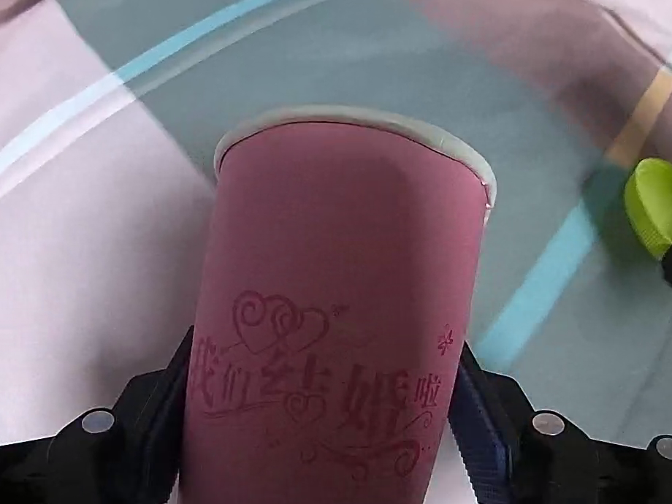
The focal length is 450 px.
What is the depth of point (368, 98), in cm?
20.0
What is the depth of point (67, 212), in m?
0.17
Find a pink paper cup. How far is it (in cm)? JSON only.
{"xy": [347, 220], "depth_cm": 7.6}
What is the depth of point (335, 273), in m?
0.07
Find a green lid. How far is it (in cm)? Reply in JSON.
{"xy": [667, 210], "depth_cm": 14.5}
